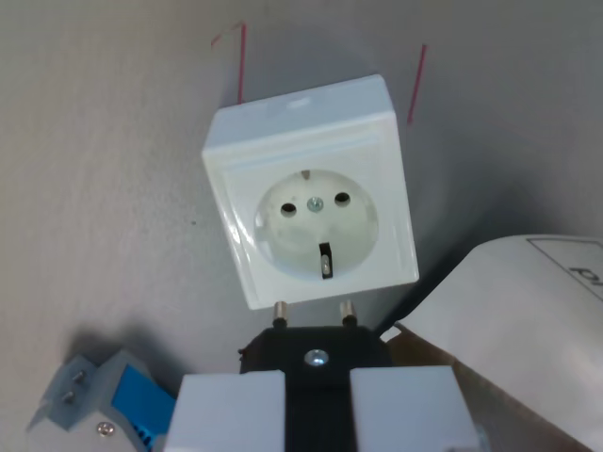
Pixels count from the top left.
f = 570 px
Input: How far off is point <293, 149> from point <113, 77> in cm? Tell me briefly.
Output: Best guess: 8.6 centimeters.
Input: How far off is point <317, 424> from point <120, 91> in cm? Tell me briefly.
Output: Best guess: 16.0 centimeters.
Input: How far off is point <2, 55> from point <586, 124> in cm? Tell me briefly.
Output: Best guess: 21.9 centimeters.
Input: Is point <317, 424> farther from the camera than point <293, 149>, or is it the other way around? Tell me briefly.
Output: Looks like point <293, 149>.
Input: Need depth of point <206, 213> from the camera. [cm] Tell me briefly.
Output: It's 23.8 centimeters away.
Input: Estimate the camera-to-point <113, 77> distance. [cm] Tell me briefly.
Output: Estimated at 21.4 centimeters.
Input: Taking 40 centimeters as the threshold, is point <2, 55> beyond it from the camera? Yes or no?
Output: No
